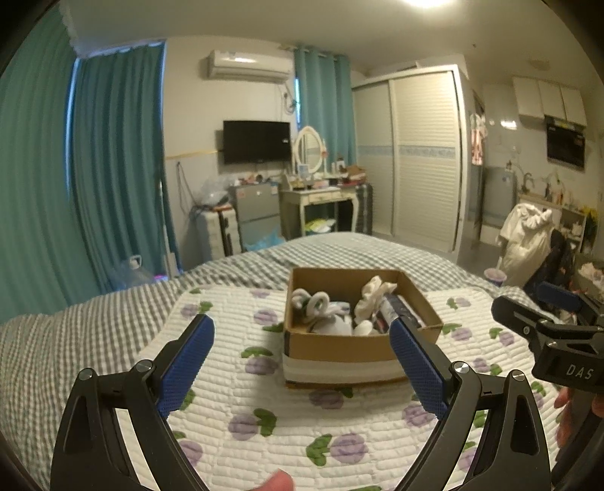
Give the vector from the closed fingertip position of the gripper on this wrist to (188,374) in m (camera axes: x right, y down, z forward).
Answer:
(-0.047, 0.016, -0.050)

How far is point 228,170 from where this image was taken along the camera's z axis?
201.2 cm

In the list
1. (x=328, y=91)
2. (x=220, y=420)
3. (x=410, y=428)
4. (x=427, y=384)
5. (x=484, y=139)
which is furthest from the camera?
(x=328, y=91)

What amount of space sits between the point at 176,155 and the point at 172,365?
2152 mm

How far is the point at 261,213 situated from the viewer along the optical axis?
6.431ft

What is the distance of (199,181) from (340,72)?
2.21 m

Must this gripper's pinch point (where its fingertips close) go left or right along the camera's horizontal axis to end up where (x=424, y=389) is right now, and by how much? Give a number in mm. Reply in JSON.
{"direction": "right", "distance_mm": 49}

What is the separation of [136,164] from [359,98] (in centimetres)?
263.5

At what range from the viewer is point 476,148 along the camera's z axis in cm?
173.6

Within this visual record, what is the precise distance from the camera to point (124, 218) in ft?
5.32

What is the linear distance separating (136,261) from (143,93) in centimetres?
149.7

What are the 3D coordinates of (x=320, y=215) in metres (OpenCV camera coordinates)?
(0.240, -0.431, 2.576)

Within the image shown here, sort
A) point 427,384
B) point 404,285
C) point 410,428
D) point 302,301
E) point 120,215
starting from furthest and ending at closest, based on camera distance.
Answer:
point 120,215 → point 404,285 → point 302,301 → point 410,428 → point 427,384

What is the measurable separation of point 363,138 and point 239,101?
1576mm

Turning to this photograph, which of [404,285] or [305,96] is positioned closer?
[404,285]

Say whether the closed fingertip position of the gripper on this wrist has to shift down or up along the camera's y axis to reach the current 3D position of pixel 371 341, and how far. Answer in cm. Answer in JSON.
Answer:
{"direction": "down", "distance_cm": 6.8}

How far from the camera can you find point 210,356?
337 millimetres

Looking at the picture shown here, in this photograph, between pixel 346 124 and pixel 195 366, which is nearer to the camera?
pixel 195 366

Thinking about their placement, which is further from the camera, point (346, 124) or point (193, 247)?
point (346, 124)

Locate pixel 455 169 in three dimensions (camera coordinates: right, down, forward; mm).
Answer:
(1485, -811, 1751)

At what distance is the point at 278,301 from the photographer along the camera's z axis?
1.587 feet

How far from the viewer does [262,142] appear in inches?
81.54

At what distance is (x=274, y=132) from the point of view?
2.10m

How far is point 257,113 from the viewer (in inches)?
78.84

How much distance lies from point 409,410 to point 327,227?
2.21 meters

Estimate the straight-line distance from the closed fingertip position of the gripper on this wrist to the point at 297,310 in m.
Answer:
0.23

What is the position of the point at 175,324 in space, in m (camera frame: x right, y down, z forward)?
(-0.245, 0.139, 0.401)
